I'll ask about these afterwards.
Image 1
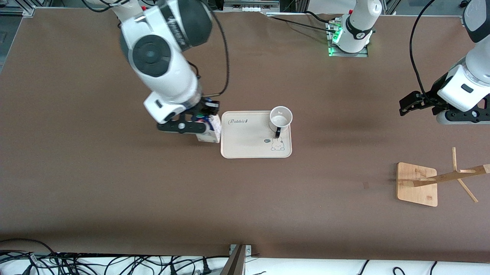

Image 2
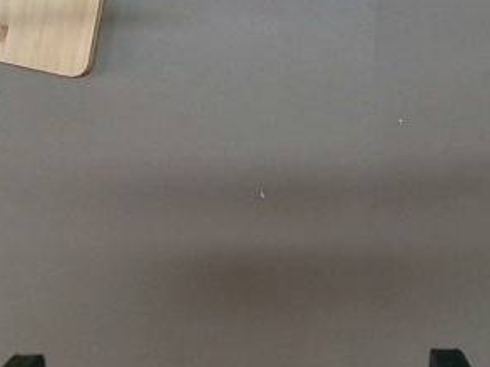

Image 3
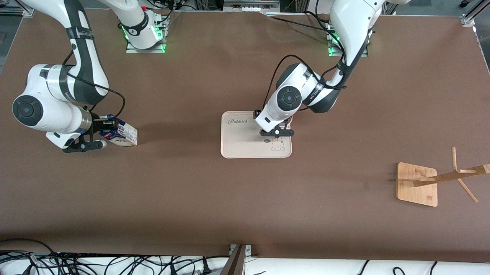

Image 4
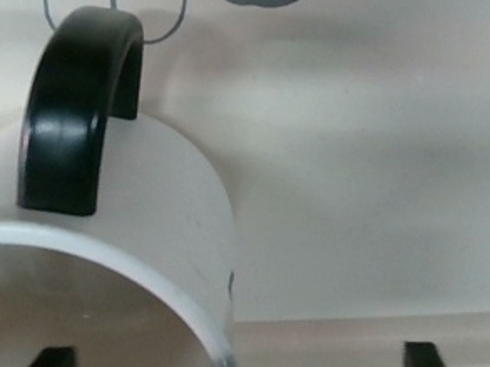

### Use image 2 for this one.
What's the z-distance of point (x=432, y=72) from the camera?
0.522 meters.

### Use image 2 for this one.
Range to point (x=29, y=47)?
0.538 meters.

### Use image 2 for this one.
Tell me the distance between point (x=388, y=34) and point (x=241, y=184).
Estimated: 0.175 meters.

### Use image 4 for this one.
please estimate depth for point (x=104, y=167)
About 0.159 meters.

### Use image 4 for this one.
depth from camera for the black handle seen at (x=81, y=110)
0.132 meters or so.

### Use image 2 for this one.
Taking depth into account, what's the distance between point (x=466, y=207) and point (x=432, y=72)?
Looks like 0.119 meters.

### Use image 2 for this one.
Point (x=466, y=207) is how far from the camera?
About 0.543 meters from the camera.

